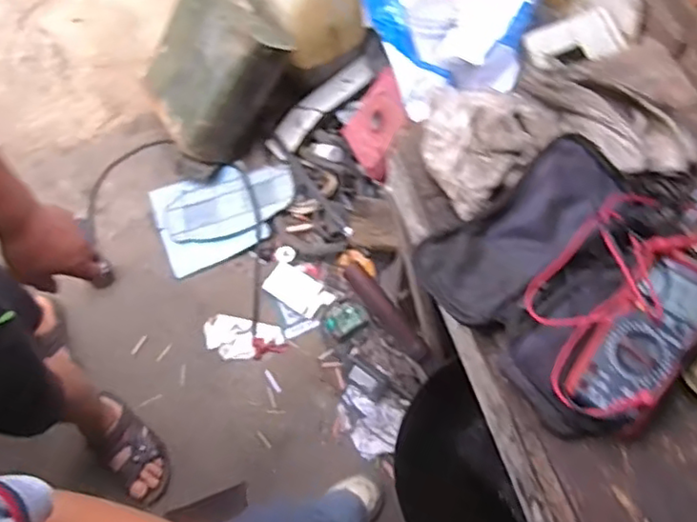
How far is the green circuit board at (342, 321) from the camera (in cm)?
152.2
